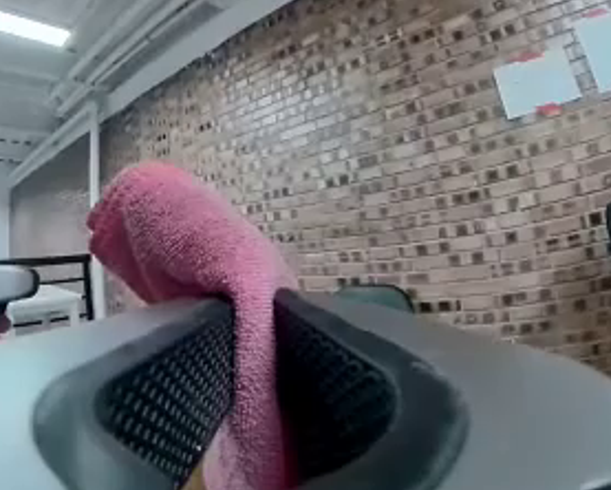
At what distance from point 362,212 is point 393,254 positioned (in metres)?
0.237

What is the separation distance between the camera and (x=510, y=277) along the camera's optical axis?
129.4 centimetres

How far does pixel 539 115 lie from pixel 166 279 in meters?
1.465

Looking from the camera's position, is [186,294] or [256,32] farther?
[256,32]

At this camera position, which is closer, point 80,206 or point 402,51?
point 402,51

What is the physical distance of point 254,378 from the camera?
0.108 m

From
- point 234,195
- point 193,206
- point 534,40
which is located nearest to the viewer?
point 193,206

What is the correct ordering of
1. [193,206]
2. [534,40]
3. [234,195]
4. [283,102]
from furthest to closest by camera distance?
[234,195] > [283,102] > [534,40] > [193,206]

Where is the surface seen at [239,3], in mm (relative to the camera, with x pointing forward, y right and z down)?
(1777, -417, -1580)

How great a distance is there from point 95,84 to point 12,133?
2229mm

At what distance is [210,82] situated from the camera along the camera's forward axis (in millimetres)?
2015

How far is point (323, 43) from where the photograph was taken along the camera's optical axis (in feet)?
5.027

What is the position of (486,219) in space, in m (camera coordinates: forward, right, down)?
(1.306, 0.725, -0.067)

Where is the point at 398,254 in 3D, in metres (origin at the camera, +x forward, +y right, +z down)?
(1.532, 0.411, 0.053)

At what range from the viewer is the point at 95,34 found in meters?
2.191

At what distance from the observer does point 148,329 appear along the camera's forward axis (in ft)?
0.269

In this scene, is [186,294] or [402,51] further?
[402,51]

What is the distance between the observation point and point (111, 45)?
2068 millimetres

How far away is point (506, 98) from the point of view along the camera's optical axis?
1162 mm

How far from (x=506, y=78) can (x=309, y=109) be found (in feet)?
3.117

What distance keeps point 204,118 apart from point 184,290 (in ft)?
7.414

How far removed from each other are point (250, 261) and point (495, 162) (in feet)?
4.626

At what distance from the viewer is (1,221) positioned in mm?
3880
